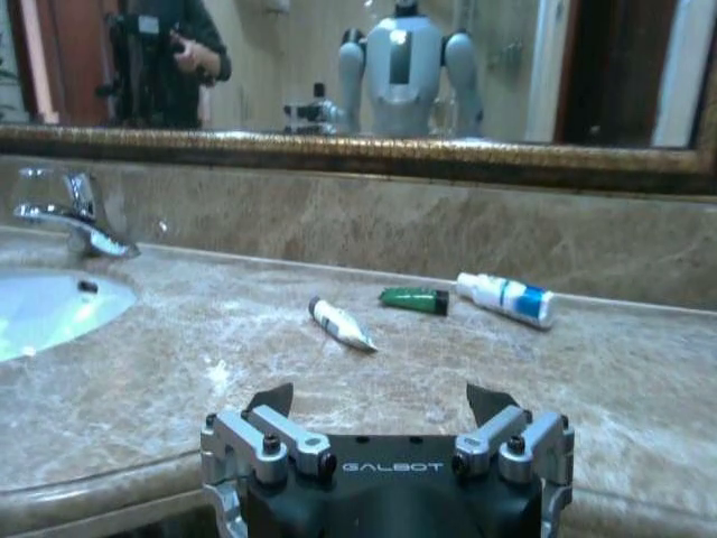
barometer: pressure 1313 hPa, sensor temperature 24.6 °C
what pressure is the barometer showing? the barometer is showing 1313 hPa.
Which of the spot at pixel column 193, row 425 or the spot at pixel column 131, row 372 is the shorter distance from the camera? The spot at pixel column 193, row 425
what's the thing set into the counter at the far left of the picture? it's a white sink basin.
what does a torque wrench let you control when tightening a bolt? it lets you control how much twisting force you put on the bolt.
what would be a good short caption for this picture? robot gripper at a bathroom counter
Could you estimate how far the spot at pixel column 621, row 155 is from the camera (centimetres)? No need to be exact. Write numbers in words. Fifty-two centimetres
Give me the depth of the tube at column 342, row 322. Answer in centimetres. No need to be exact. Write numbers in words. Forty-five centimetres
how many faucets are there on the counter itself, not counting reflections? there's just one faucet.
